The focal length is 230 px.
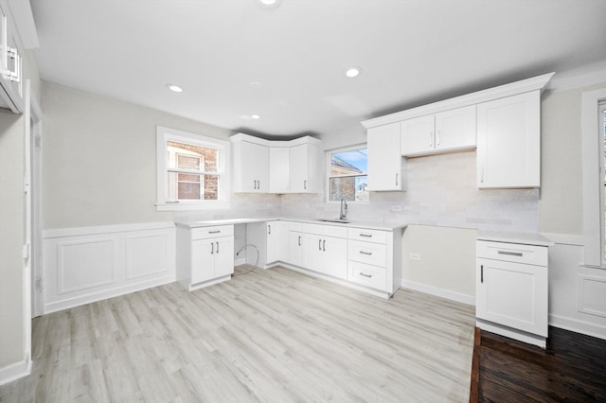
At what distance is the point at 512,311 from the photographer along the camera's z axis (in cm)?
205

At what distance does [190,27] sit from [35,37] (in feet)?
3.39

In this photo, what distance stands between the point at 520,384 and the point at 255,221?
343 cm

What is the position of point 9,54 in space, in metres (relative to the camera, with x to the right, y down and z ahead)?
(-1.59, -0.80, 1.23)

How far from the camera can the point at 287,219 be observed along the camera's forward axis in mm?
4086

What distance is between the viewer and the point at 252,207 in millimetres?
4512

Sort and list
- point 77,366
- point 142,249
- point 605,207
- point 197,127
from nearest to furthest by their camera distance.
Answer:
point 77,366
point 605,207
point 142,249
point 197,127

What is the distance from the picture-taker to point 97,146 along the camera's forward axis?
278 cm

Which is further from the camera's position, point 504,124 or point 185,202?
point 185,202

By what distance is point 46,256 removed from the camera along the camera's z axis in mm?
2479

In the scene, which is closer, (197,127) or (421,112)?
(421,112)

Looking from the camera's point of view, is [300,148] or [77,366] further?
[300,148]

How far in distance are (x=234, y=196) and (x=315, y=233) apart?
1.71 meters

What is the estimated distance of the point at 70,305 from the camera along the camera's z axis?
2590mm

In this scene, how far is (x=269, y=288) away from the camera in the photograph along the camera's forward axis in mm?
3174

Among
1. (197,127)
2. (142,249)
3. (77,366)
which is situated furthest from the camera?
(197,127)

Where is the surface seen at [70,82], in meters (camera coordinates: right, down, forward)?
(-2.57, -1.31, 2.50)

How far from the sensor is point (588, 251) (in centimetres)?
215

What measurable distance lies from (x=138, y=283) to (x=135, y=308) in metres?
0.59

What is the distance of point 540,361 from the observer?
70.6 inches

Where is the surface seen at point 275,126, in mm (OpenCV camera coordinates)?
(-489, -1317, 3961)

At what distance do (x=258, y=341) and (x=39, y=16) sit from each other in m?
2.93

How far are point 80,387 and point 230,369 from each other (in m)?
0.97
